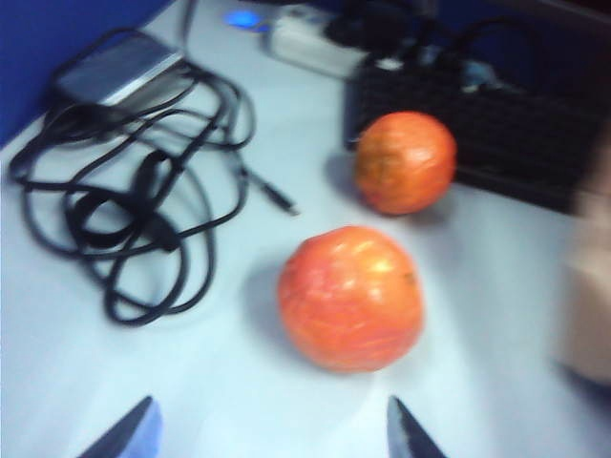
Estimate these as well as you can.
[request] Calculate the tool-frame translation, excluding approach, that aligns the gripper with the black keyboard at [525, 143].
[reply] right: 8.1 in; down: 1.9 in
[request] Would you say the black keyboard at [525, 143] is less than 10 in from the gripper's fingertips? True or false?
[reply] false
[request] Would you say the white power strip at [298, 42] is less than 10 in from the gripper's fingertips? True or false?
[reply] false
